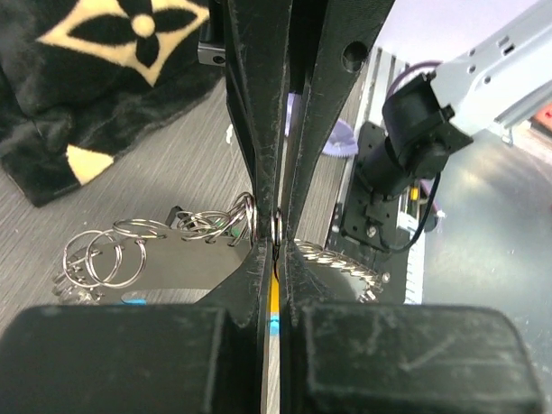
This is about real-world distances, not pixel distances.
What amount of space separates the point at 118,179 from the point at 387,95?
43.3 centimetres

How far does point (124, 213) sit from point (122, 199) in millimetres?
15

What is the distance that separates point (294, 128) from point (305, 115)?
0.01 metres

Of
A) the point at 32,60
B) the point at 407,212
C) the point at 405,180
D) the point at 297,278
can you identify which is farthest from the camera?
the point at 407,212

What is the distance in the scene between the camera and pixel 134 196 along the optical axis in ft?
1.14

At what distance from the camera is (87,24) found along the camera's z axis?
0.975 ft

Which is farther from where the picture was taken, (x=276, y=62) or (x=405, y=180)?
(x=405, y=180)

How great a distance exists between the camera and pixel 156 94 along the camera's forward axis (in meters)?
0.40

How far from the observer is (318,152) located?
0.13 meters

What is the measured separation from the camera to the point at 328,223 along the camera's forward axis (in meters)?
0.41

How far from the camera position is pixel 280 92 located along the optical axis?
0.12 meters

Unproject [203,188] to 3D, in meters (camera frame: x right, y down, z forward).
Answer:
(-0.077, -0.019, 0.377)

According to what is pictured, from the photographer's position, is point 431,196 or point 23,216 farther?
point 431,196

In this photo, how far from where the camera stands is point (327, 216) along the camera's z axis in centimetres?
41.9

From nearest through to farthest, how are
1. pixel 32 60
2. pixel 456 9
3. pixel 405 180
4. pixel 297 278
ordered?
1. pixel 297 278
2. pixel 32 60
3. pixel 405 180
4. pixel 456 9

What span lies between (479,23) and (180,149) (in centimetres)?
52.7

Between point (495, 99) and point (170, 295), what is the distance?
33.7 centimetres

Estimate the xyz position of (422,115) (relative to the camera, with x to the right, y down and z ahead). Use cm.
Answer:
(14.3, -9.0, 34.1)

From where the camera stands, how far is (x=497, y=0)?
21.13 inches

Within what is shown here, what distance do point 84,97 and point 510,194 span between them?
0.62 meters

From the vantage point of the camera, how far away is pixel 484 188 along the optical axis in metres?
0.55

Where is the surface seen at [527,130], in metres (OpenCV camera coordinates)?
(0.501, -0.153, 0.693)

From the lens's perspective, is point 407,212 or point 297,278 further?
point 407,212
